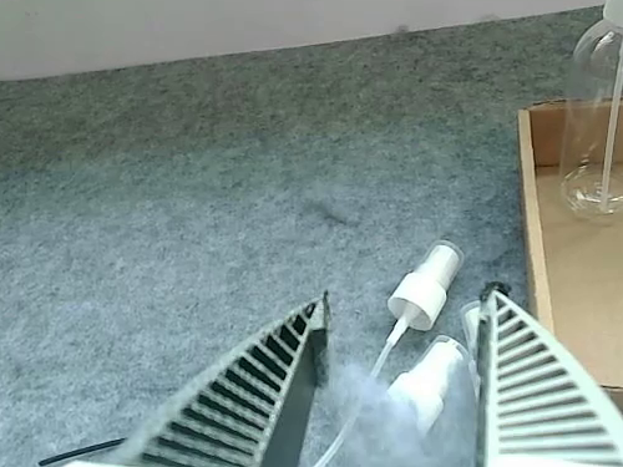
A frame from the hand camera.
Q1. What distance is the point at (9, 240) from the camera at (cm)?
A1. The camera is 37.0cm from the point at (9, 240).

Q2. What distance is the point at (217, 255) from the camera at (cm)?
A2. The camera is 32.1cm from the point at (217, 255).

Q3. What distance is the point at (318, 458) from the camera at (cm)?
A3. The camera is 23.2cm from the point at (318, 458).

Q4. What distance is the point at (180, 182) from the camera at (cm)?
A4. The camera is 37.0cm from the point at (180, 182).

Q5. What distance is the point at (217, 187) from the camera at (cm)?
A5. The camera is 35.9cm from the point at (217, 187).

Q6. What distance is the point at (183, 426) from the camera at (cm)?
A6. The camera is 9.3cm from the point at (183, 426).

